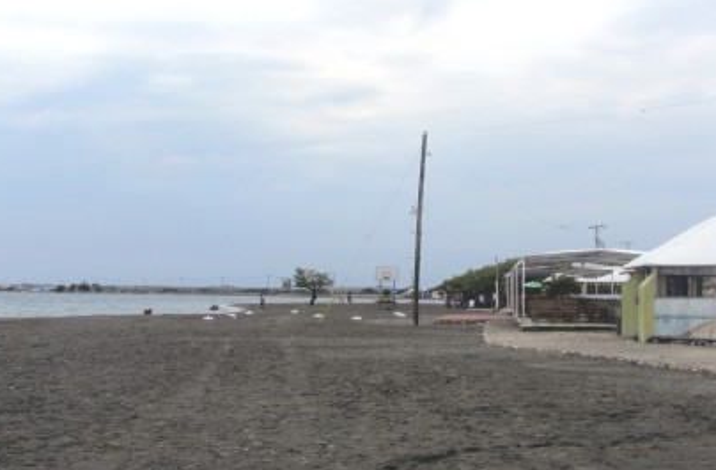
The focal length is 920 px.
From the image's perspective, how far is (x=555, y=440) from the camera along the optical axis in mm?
9825

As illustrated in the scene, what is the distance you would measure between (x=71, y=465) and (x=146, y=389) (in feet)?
23.2

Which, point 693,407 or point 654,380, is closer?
point 693,407

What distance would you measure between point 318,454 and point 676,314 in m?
19.8

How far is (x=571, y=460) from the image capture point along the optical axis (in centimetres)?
867

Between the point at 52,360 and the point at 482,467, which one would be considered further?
the point at 52,360

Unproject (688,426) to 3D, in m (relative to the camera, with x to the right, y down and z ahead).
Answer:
(3.93, 2.28, 10.69)

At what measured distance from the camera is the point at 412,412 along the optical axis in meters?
12.3

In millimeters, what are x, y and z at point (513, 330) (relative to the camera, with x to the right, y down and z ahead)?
(6366, 3935, 37316)

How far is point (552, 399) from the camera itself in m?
13.5

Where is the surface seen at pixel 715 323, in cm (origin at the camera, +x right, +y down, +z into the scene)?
(1008, 251, 2540)

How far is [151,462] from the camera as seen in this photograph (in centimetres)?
885

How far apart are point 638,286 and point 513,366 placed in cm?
1035

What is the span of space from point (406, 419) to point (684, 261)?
54.1 ft

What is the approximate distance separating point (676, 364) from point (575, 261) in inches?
1552

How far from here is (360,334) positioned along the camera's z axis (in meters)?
35.3

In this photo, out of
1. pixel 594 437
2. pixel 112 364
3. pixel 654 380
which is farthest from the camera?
pixel 112 364

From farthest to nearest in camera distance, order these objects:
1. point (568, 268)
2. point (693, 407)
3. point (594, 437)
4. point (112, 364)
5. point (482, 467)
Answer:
point (568, 268)
point (112, 364)
point (693, 407)
point (594, 437)
point (482, 467)

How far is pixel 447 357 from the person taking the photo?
74.3 feet

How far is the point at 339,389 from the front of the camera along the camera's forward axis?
1533cm

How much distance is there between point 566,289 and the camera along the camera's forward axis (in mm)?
53645

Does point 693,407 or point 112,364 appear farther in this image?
point 112,364

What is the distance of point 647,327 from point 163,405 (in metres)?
18.0
